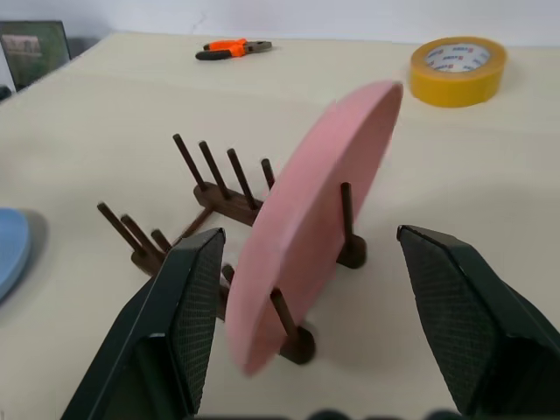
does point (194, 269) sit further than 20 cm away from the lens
No.
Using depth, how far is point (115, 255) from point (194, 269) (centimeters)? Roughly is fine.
34 cm.
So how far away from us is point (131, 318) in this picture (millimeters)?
64 mm.
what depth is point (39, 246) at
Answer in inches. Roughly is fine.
16 in.
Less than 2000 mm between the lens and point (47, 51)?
Yes.
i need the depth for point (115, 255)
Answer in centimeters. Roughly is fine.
38 cm.
